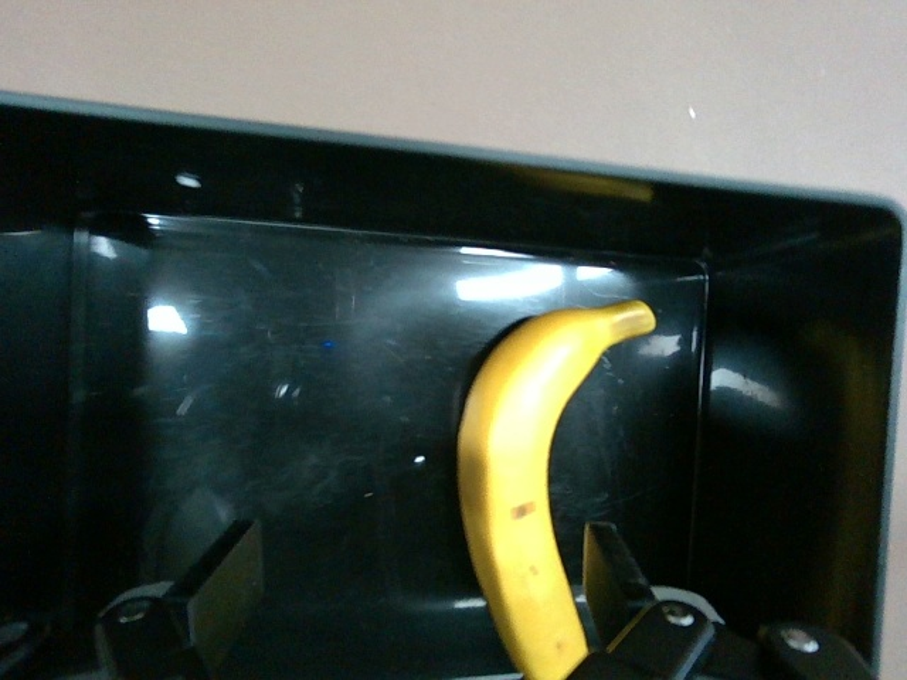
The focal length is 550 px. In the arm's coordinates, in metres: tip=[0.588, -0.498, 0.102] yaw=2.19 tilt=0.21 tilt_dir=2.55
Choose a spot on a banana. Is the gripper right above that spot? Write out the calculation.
Banana: at (525, 386)
Going straight down, the gripper lands at: (396, 476)
Offset right in the picture: about 0.052 m
Offset up in the picture: about 0.044 m
Picture right, in the arm's axes = (cos(yaw), sin(yaw)) = (cos(2.19), sin(2.19)) = (-0.580, 0.814)
Picture up, in the arm's axes = (-sin(yaw), cos(yaw)) = (-0.814, -0.580)
Move = offset right * picture right + offset up * picture up = 0.052 * (-0.580, 0.814) + 0.044 * (-0.814, -0.580) = (-0.066, 0.017) m
Goal = tip + move = (0.588, -0.498) + (-0.066, 0.017) = (0.522, -0.481) m
Length of the move = sqrt((-0.066)^2 + 0.017^2) = 0.068 m
Lined up (within 0.02 m)? 0.068 >= 0.02, so no
